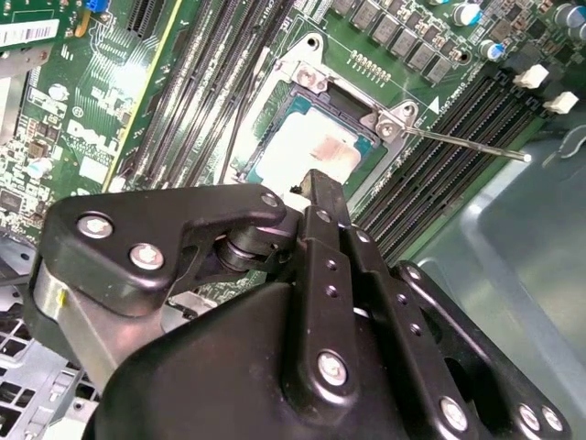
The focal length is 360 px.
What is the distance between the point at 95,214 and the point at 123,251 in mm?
12

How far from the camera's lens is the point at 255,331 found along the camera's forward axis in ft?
0.240

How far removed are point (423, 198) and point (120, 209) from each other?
0.536 ft

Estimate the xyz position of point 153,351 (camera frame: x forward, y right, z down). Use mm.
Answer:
(60, -23, 22)

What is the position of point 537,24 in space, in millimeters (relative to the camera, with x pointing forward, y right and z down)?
(157, 108, -85)

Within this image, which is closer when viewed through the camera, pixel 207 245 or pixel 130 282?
pixel 130 282

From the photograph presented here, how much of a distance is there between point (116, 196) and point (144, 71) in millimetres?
112

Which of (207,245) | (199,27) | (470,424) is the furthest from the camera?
(199,27)

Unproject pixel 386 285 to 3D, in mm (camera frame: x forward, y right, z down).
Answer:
(102, 27, 19)

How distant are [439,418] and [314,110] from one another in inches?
5.53

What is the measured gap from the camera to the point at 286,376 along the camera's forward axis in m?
0.065

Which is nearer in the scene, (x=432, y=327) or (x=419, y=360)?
(x=419, y=360)

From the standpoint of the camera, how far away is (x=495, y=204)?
192 millimetres

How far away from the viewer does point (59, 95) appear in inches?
6.84

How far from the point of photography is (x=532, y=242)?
162 millimetres

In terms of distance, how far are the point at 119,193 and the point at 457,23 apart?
0.505 ft

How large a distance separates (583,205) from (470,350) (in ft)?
0.314

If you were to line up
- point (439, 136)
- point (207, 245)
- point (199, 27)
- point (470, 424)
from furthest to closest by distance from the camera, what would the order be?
point (439, 136) > point (199, 27) > point (207, 245) > point (470, 424)

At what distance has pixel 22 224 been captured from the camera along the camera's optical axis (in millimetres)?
217

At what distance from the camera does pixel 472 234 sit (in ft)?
0.642

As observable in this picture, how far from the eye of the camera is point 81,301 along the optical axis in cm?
6.9

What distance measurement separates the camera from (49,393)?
0.229 meters

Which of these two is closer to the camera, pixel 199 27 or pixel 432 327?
pixel 432 327
